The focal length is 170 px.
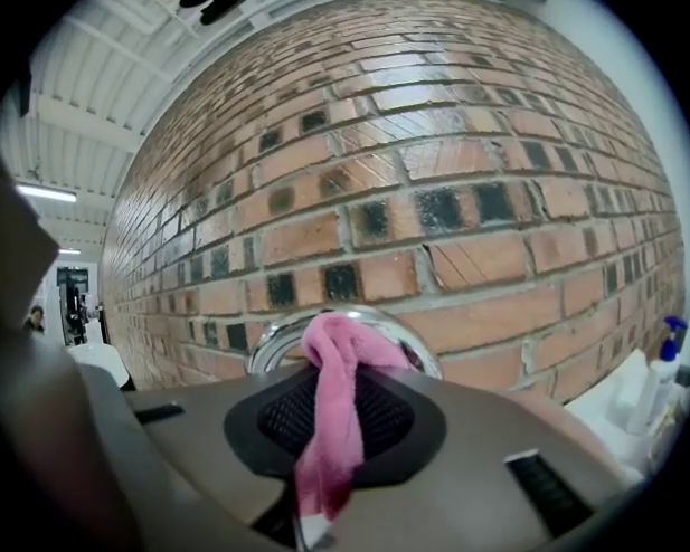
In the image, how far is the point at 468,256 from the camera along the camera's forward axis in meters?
0.151

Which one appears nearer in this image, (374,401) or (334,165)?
(374,401)

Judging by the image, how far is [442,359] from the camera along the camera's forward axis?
157mm

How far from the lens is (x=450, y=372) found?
0.508 ft

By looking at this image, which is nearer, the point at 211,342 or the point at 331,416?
the point at 331,416

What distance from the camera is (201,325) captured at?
0.820ft

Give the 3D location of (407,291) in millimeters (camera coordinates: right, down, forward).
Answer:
(64, 16, 167)

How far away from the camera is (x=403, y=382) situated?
0.073 metres

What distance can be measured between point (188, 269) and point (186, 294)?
5.2 centimetres

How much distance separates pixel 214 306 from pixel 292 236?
0.189 metres

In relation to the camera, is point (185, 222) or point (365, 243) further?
point (185, 222)

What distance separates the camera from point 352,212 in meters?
0.180

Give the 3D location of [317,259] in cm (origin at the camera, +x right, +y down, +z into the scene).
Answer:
(-3.2, -1.9, 19.1)

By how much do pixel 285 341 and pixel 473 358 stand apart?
0.624 feet

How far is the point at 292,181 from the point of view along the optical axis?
0.200 m

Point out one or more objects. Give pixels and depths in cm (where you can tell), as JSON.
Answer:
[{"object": "blue pump", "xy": [669, 350]}, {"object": "chrome faucet arch", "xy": [271, 336], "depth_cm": 11.3}, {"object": "cloth", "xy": [334, 390], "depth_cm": 8.9}]

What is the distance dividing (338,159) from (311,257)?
12.8 cm

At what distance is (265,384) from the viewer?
6.6cm
